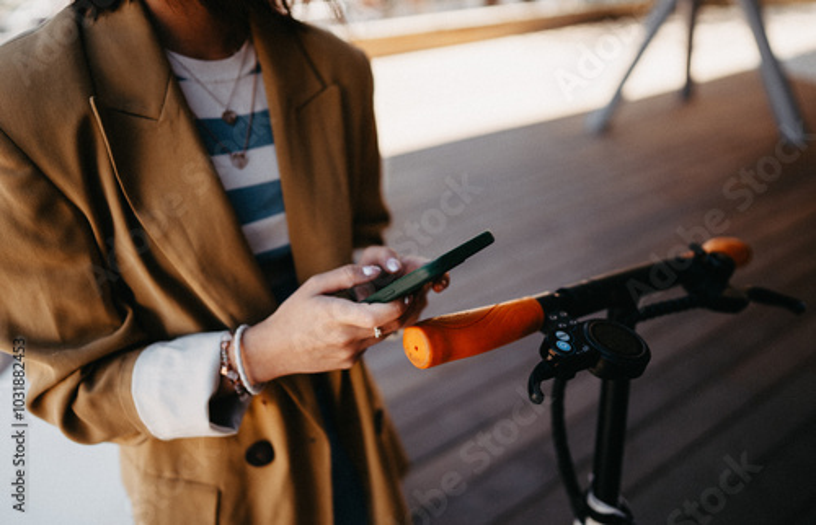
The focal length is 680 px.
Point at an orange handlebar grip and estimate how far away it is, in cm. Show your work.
Location: (470, 331)
Endpoints: (405, 351), (542, 312)
Apparent size = √((542 − 405)² + (351 − 312)²) = 142 px
True size ≈ 13.0 cm
Depth = focal length × true size ÷ apparent size = 680 × 13.0 ÷ 142 = 62.3 cm
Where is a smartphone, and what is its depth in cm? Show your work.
Location: (430, 271)
Endpoints: (363, 302), (492, 235)
Apparent size = √((492 − 363)² + (302 − 235)²) = 145 px
True size ≈ 12.5 cm
Depth = focal length × true size ÷ apparent size = 680 × 12.5 ÷ 145 = 58.6 cm
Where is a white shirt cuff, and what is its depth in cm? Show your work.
Location: (181, 388)
Endpoints: (165, 341), (199, 436)
Apparent size = √((199 − 165)² + (436 − 341)²) = 101 px
True size ≈ 10.6 cm
Depth = focal length × true size ÷ apparent size = 680 × 10.6 ÷ 101 = 71.4 cm
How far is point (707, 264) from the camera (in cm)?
79.3
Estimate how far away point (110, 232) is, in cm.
73.6
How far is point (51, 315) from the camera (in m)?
0.681
